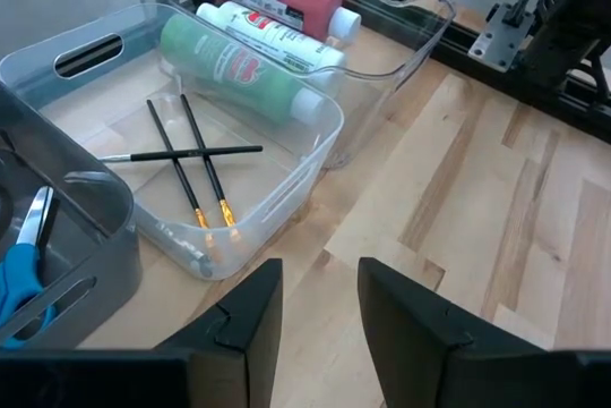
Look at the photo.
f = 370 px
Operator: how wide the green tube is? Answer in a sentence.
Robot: My estimate is 48 mm.
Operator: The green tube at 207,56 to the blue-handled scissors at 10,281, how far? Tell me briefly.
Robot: ~227 mm
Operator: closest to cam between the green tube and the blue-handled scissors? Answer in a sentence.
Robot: I'd say the blue-handled scissors.
